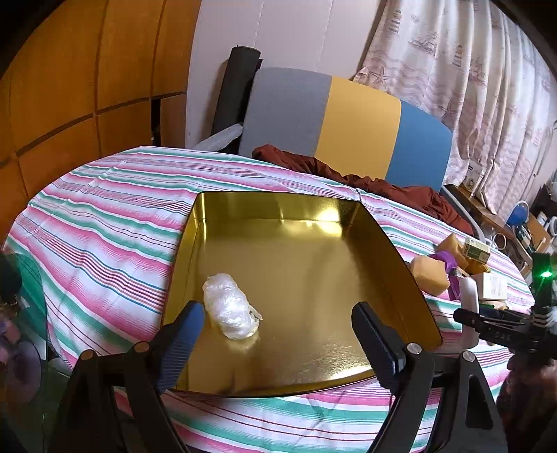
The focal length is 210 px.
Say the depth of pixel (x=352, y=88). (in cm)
Somewhere near 79.1 cm.
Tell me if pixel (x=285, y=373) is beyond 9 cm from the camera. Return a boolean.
True
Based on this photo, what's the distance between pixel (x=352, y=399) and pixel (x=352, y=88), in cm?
About 114.5 cm, straight-line.
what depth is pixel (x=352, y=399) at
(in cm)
I'd say 16.1 cm.
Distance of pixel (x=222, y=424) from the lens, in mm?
134 mm.
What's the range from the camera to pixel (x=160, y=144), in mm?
Roughly 988 mm from the viewpoint.
